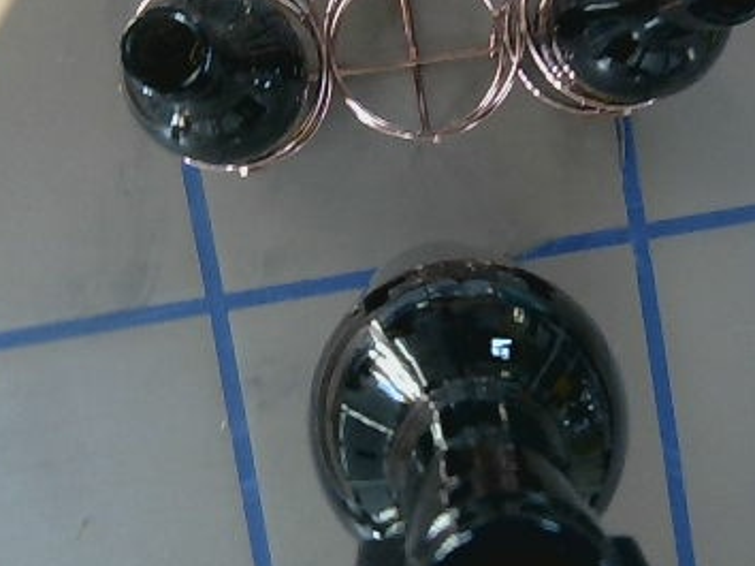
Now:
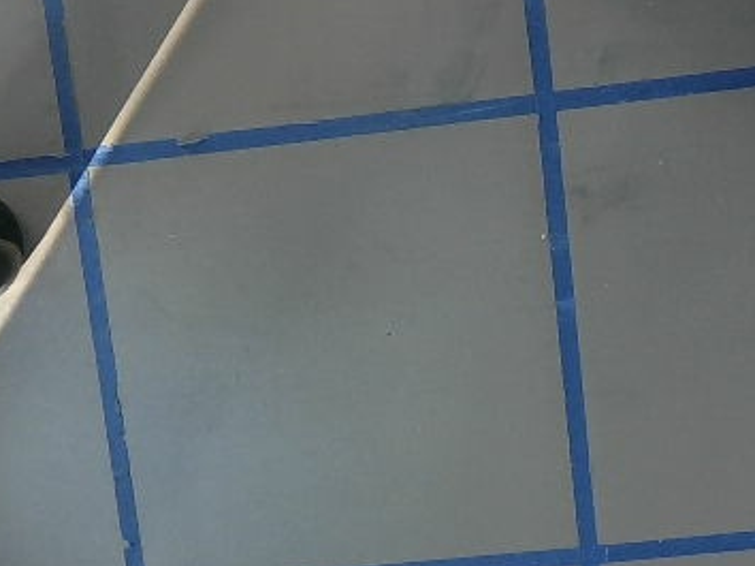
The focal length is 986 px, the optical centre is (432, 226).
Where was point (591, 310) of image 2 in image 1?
[273, 489]
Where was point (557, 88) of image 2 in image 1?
[227, 291]
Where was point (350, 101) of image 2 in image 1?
[33, 312]
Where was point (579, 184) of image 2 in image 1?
[252, 376]
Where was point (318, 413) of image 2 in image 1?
out of view
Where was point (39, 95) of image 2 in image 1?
out of view
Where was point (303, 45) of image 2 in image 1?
out of view
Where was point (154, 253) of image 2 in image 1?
out of view
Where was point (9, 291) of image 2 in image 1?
out of view
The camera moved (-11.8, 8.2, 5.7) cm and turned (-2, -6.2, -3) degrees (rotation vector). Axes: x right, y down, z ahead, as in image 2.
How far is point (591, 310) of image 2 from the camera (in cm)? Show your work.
Match in image 1: (273, 489)
Lens distortion: small
With the camera's turn undone = (273, 489) rotated by (2, 6.2, 3) degrees = (370, 444)
Parallax in x = 370 - 591 = -221 px
Pixels from centre = 370 - 432 = -62 px
Depth = (focal length * move right - pixels from centre * move ahead) / parallax = (986 * (-11.8) - (-62) * 5.7) / (-221) = (-11634.8 - (-353.4)) / (-221) = -11281.4 / (-221) = 51.0 cm
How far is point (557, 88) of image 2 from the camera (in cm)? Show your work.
Match in image 1: (227, 291)
Lens distortion: small
With the camera's turn undone = (227, 291) rotated by (2, 6.2, 3) degrees = (334, 248)
Parallax in x = 334 - 557 = -223 px
Pixels from centre = 334 - 432 = -98 px
Depth = (focal length * move right - pixels from centre * move ahead) / parallax = (986 * (-11.8) - (-98) * 5.7) / (-223) = (-11634.8 - (-558.6)) / (-223) = -11076.2 / (-223) = 49.7 cm
